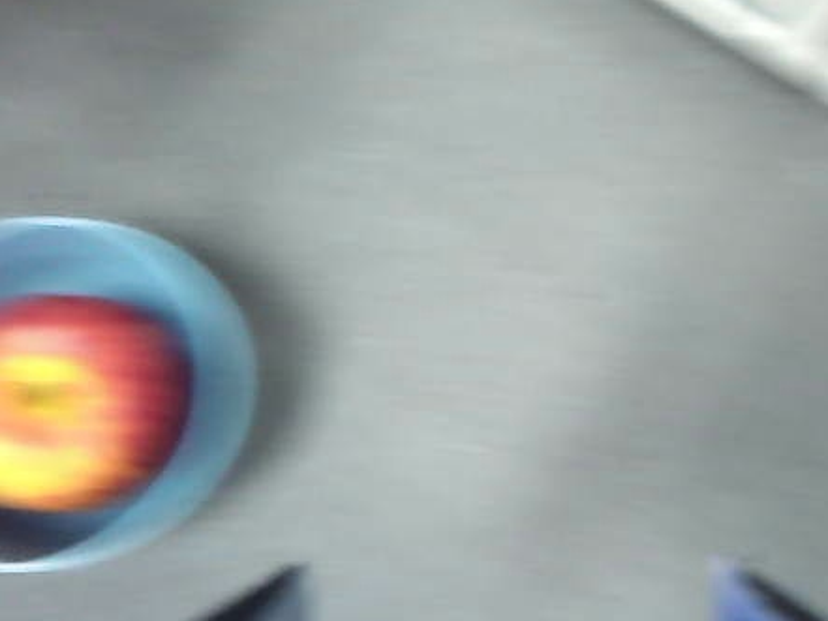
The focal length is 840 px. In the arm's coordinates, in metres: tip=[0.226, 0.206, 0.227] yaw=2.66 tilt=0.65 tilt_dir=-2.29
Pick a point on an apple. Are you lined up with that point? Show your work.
Apple: pixel (46, 398)
Going straight down, the gripper lands at: (426, 619)
Error right in the image: about -0.126 m
Error up in the image: about 0.065 m
Image right, in the arm's axes = (cos(yaw), sin(yaw)) = (cos(2.66), sin(2.66)) = (-0.886, 0.463)
Image up, in the arm's axes = (-sin(yaw), cos(yaw)) = (-0.463, -0.886)
Move = error right * image right + error up * image up = -0.126 * (-0.886, 0.463) + 0.065 * (-0.463, -0.886) = (0.082, -0.116) m
New position = tip + move = (0.226, 0.206) + (0.082, -0.116) = (0.308, 0.090) m
Length of the move = sqrt(0.082^2 + (-0.116)^2) = 0.142 m
Lined up (within 0.02 m)? 0.142 >= 0.02, so no
